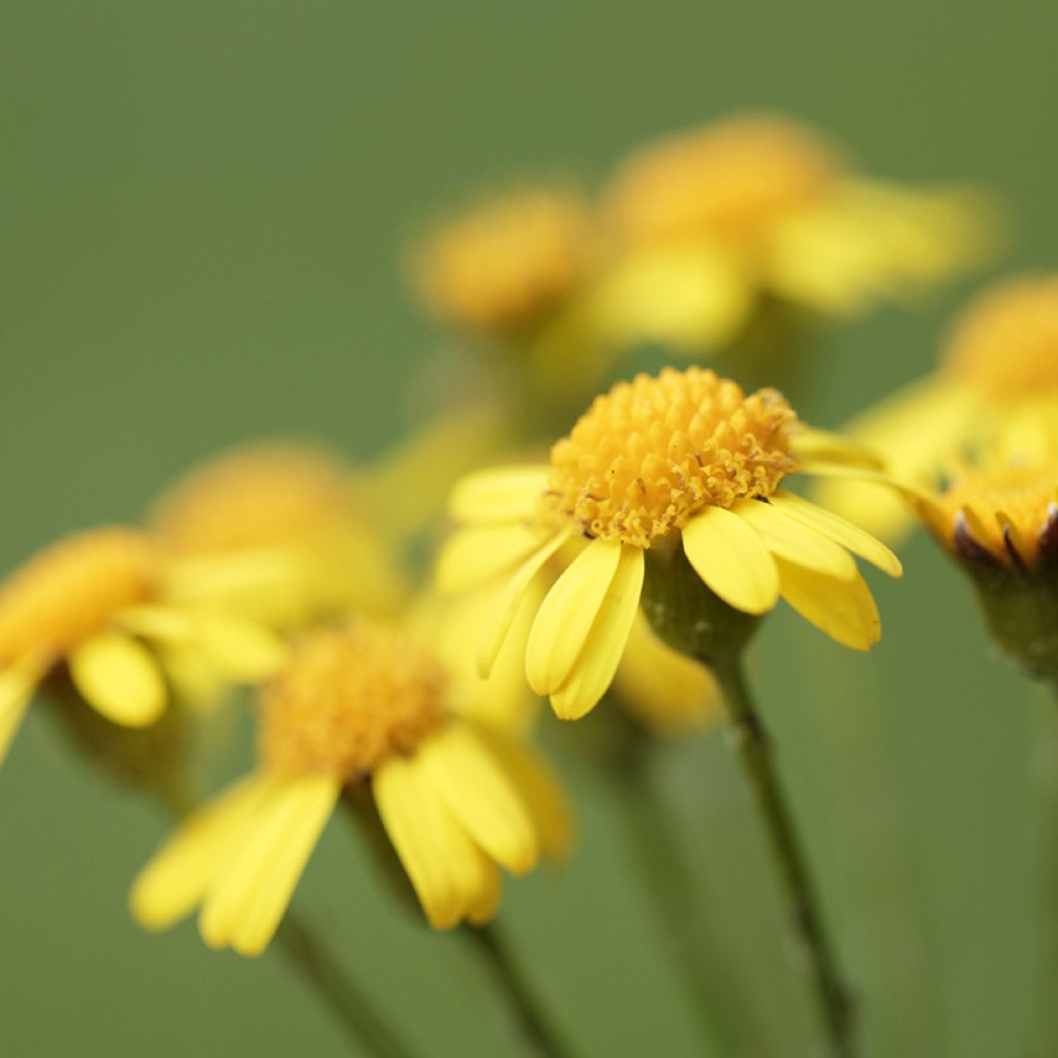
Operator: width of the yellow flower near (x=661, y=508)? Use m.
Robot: 0.015 m
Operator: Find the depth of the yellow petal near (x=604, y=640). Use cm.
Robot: 7.8 cm
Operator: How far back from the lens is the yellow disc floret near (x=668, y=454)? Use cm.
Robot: 8.2 cm
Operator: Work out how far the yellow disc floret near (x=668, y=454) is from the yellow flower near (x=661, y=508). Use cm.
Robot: 0.2 cm
